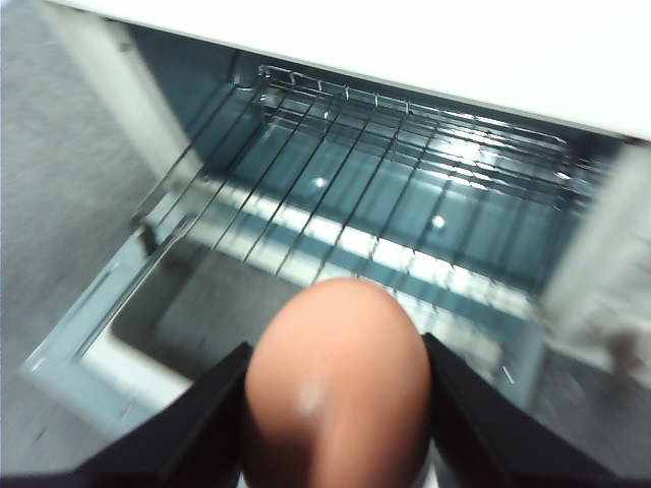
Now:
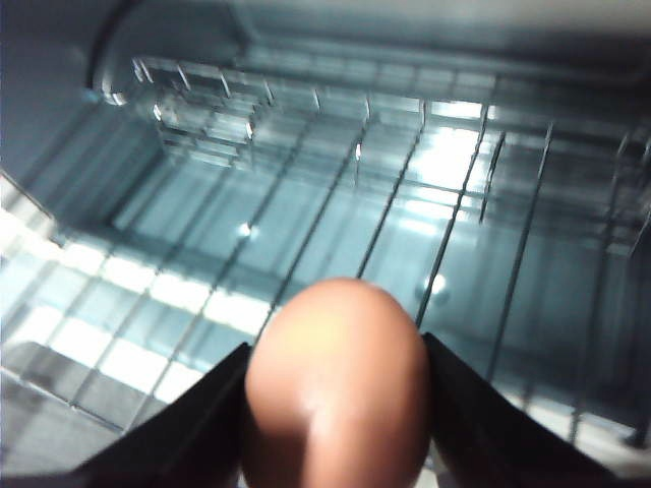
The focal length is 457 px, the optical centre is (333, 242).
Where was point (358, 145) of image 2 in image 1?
[397, 132]
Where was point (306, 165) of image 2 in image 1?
[361, 142]
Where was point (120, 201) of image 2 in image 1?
[236, 157]
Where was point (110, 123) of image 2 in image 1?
[237, 105]
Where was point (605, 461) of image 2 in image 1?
[524, 318]
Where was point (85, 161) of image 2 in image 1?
[222, 128]
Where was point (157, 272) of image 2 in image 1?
[270, 202]
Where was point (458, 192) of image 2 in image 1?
[456, 166]
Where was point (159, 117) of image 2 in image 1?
[264, 102]
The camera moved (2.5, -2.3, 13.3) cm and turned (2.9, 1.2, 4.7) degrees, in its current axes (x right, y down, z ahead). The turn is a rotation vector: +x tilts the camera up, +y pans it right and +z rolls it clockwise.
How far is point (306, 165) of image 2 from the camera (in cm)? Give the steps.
Same point in image 1: (361, 142)
Lens distortion: small
With the camera's turn undone = (361, 142) rotated by (-2.9, -1.2, -4.7) degrees = (344, 165)
Shift in x = 344 - 306 = 38 px
Pixels from centre = 344 - 333 = 11 px
Depth = (focal length · move right - pixels from centre · move ahead) / shift = (457 · 2.5 - 11 · 13.3) / 38 = (1142.5 - 146.3) / 38 = 996.2 / 38 = 26.2 cm
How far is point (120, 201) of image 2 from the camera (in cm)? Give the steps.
Same point in image 1: (236, 157)
Lens distortion: small
With the camera's turn undone = (236, 157) rotated by (-2.9, -1.2, -4.7) degrees = (221, 189)
Shift in x = 221 - 120 = 101 px
Pixels from centre = 221 - 333 = -112 px
Depth = (focal length · move right - pixels from centre · move ahead) / shift = (457 · 2.5 - (-112) · 13.3) / 101 = (1142.5 - (-1489.6)) / 101 = 2632.1 / 101 = 26.1 cm
